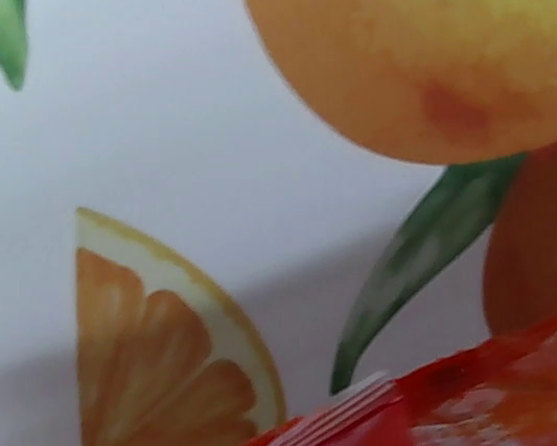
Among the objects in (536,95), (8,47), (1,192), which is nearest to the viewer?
(8,47)

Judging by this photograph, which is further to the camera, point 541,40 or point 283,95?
point 541,40

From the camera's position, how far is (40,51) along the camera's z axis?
10.56 inches

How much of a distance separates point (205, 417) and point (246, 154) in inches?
6.53

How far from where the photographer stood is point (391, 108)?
33.9cm

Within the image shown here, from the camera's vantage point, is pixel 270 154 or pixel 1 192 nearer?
pixel 1 192

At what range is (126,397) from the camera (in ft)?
1.228

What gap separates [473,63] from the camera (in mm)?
342

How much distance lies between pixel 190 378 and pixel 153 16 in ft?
0.656

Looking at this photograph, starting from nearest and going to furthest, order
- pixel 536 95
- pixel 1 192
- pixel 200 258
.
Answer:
pixel 1 192 → pixel 200 258 → pixel 536 95

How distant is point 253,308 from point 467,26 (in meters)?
0.182

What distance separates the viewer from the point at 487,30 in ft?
1.100

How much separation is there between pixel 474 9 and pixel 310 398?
0.245 metres

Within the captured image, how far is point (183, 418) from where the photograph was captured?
397mm

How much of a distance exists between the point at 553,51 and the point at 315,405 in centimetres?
25.3

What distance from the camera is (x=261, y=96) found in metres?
0.313

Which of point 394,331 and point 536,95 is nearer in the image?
point 536,95

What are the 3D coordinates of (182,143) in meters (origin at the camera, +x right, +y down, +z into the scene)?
(-0.043, -0.035, 0.312)

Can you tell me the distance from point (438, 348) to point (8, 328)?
0.265 meters

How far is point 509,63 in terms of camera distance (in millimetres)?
349

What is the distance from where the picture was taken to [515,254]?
425 millimetres

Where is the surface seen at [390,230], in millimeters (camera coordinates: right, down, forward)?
(60, 4, 379)

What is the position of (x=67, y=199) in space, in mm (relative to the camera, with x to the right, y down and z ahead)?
(-94, -11, 305)
